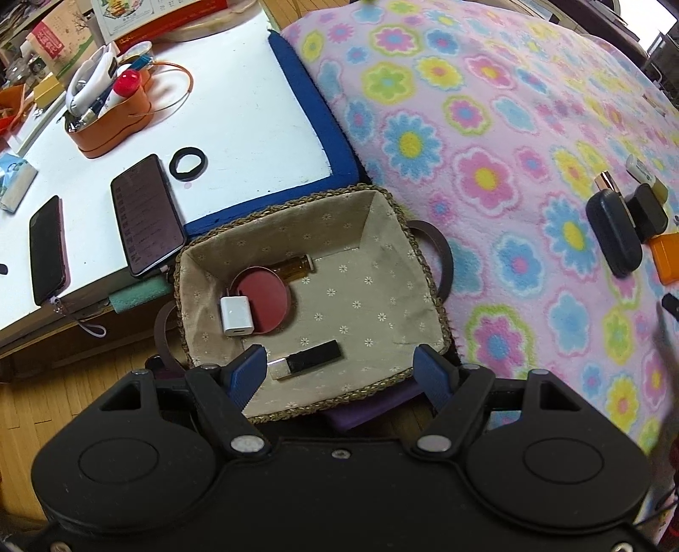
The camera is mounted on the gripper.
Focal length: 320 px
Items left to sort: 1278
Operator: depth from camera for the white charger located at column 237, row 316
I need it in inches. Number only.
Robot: 12.9
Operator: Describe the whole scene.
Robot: A fabric-lined basket holding a few small items sits between a white tabletop and a pastel flowered blanket. Phones, a black ring and an orange holder full of odds and ends are on the white surface, while several small items lie on the blanket. A black two-fingered gripper reaches in from the bottom.
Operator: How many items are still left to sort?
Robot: There are 1278 items left to sort.
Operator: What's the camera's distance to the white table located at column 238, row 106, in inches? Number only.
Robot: 15.0
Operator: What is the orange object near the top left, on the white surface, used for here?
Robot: It is a holder filled with assorted small items.
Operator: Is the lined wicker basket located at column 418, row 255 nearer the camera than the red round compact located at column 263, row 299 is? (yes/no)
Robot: yes
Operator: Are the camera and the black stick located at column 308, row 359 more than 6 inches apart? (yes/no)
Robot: yes
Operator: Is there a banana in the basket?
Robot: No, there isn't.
